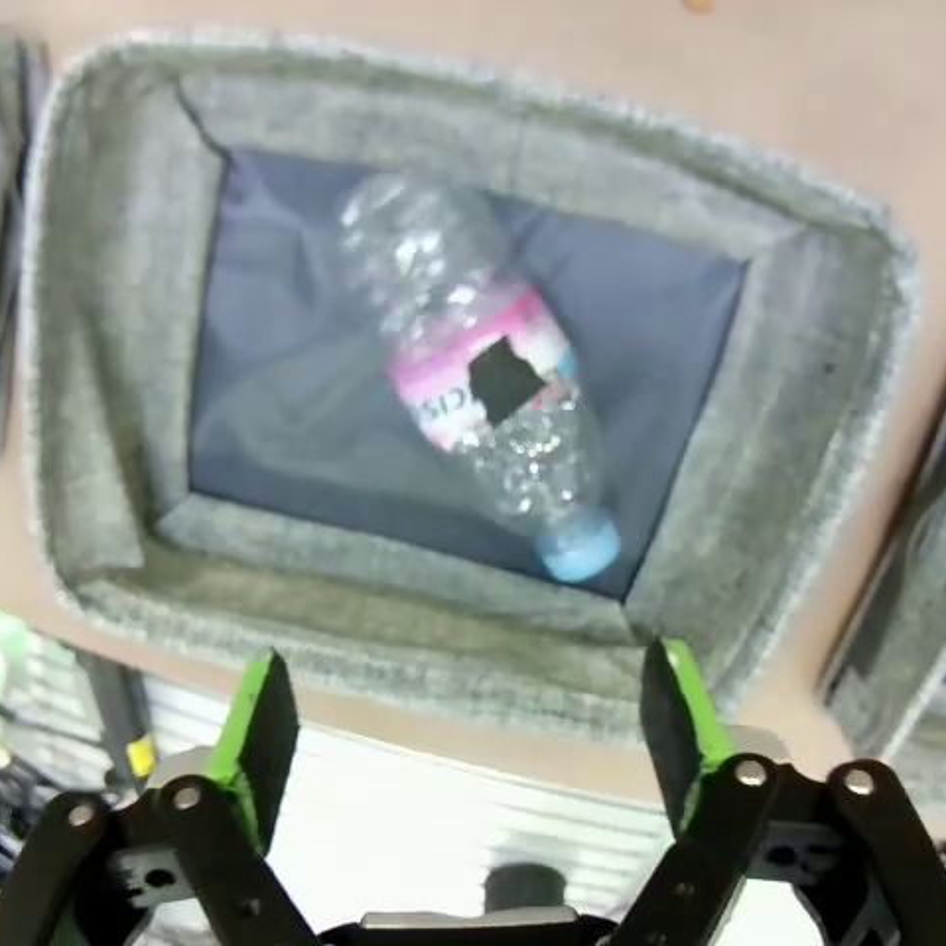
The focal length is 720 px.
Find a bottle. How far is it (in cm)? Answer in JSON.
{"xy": [481, 385], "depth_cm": 24.1}
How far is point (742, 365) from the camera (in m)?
0.269
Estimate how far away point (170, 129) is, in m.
0.245
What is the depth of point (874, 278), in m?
0.201
